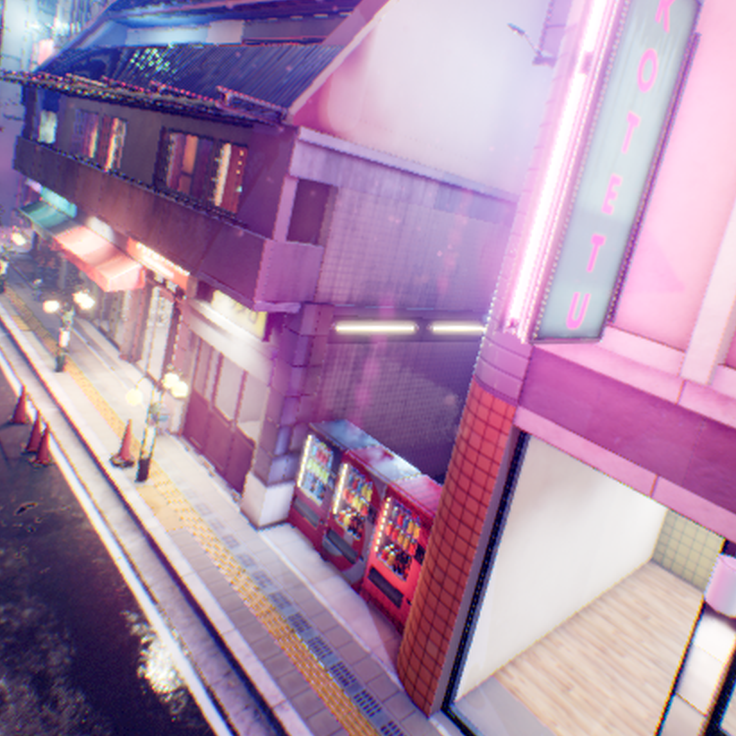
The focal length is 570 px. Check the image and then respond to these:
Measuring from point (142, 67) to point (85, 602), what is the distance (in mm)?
12592

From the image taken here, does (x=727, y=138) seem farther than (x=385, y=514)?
No

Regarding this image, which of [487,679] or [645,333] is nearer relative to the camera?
[645,333]

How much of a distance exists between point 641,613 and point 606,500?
2.80m

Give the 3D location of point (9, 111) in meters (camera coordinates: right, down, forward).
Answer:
(-18.58, -13.54, 30.24)

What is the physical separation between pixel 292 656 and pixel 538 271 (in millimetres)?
6784

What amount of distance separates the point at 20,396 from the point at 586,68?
13.6m

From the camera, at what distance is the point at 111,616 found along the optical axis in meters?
9.20

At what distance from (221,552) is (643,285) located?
8.28 meters

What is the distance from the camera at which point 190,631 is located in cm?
920

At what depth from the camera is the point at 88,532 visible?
10.8 m

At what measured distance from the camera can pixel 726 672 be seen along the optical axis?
5.74 metres

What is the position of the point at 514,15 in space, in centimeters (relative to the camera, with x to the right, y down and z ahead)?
(304, -731, 1079)

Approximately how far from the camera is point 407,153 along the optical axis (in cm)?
1042

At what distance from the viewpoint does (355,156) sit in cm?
970

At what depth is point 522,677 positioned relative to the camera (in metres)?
9.27

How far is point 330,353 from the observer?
11.1 metres

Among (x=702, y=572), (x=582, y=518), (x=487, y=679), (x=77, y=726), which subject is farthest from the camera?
(x=702, y=572)

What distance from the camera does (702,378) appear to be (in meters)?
5.06

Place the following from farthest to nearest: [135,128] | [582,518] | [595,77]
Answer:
1. [135,128]
2. [582,518]
3. [595,77]

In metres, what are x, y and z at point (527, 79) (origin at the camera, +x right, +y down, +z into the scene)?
(3.55, -6.41, 11.74)

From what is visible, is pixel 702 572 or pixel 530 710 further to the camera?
pixel 702 572

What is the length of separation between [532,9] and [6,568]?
45.5ft
